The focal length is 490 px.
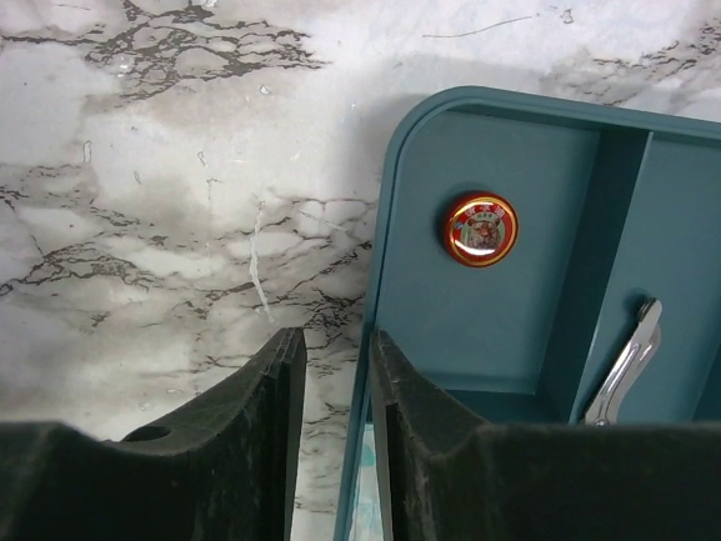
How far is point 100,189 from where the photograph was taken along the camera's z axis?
0.156m

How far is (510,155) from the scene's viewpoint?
0.168 m

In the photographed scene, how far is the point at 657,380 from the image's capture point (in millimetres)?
203

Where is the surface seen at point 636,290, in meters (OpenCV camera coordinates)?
(0.106, 0.008, 0.188)

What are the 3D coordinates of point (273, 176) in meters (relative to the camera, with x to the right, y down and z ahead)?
(-0.029, -0.031, 0.161)

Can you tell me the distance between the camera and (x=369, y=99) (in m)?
0.158

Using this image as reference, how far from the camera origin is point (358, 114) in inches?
6.26

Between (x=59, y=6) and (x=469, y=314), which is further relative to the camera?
(x=469, y=314)

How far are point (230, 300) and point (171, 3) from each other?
94mm

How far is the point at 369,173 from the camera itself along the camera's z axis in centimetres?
16.5

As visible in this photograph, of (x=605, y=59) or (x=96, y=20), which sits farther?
(x=605, y=59)

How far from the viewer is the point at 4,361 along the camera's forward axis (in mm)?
168

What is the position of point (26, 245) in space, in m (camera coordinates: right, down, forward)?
(-0.110, -0.008, 0.158)

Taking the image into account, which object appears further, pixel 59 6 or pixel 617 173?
pixel 617 173

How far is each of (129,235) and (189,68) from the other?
5.7 cm

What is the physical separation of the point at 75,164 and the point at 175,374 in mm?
79

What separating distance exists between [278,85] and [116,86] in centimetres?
4.9

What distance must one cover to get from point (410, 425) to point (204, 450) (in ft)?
0.105

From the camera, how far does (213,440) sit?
0.223ft

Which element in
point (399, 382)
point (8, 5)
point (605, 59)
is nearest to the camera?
point (399, 382)

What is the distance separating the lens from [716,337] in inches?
7.82

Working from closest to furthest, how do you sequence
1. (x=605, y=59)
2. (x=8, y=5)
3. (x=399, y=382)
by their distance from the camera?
(x=399, y=382) → (x=8, y=5) → (x=605, y=59)

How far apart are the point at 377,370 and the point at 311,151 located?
82 millimetres
